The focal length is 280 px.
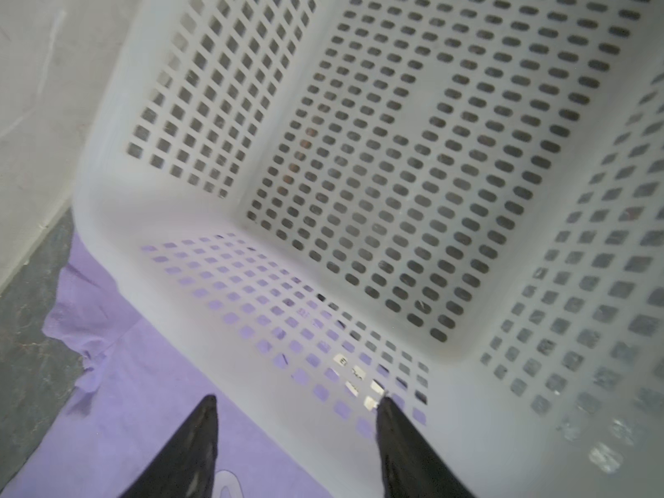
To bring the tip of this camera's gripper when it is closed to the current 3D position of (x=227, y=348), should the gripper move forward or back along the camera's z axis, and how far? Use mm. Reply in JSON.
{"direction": "forward", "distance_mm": 23}

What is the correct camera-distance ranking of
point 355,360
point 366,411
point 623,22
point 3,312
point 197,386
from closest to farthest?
point 366,411
point 355,360
point 623,22
point 197,386
point 3,312

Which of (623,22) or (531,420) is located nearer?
(531,420)

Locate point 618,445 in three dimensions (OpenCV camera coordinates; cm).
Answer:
(8.8, 5.7, 9.9)

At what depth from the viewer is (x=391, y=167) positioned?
207 mm

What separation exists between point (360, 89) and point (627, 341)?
0.644 ft

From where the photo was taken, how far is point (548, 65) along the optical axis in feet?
0.608

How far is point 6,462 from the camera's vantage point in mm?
279

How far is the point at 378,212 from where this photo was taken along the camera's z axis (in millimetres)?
207

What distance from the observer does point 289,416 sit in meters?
0.107

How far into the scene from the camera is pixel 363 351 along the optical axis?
0.526 ft

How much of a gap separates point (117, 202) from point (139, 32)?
85 mm

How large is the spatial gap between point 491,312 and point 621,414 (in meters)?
0.085

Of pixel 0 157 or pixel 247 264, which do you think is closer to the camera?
pixel 247 264

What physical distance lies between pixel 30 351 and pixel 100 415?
128 millimetres

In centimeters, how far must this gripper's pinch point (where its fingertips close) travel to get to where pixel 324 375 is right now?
3.7

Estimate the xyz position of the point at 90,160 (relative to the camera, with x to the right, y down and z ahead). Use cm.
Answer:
(-13.3, -4.6, 13.8)

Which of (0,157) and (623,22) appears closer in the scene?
(623,22)

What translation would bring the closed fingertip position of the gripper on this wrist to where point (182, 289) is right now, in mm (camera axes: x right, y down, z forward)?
(-61, -32, 37)

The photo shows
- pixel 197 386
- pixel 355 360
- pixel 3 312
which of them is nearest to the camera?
pixel 355 360

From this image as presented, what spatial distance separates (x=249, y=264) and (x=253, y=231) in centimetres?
5.2

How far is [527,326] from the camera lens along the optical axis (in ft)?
0.527

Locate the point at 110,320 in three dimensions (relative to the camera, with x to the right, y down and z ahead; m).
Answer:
(-0.225, 0.068, 0.257)

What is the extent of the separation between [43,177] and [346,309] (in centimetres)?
35.7

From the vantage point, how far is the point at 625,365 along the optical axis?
0.356 ft

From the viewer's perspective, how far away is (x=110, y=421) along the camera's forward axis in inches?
9.80

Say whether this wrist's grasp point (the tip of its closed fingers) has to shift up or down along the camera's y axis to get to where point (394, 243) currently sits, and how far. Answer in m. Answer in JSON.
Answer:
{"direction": "up", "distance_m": 0.054}
